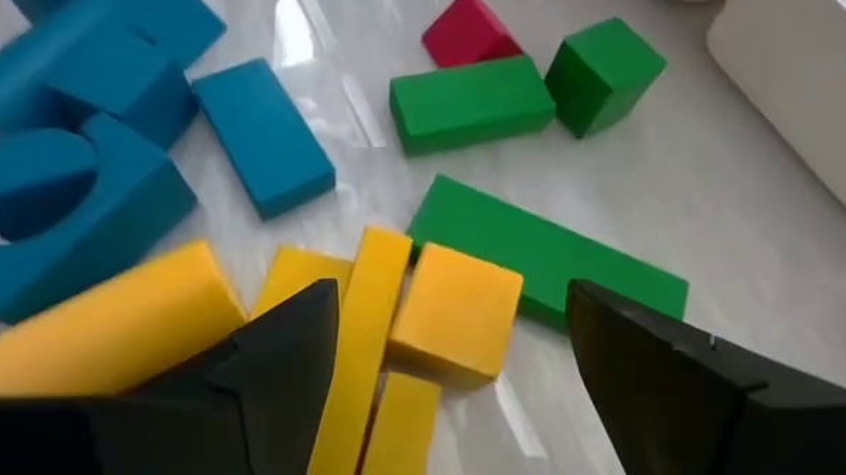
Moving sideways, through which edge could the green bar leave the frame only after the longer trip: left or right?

left

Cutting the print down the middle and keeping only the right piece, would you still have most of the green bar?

yes

